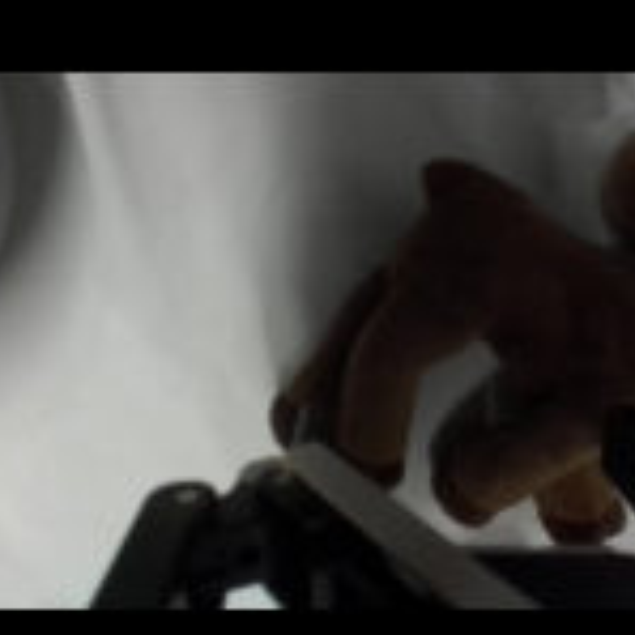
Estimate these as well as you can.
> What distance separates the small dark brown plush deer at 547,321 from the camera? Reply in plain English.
About 154 millimeters.
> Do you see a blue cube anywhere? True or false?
False.
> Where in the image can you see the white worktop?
164,313
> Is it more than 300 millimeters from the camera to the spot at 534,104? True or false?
False.
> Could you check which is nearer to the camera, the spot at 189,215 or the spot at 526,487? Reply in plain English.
Closer: the spot at 526,487
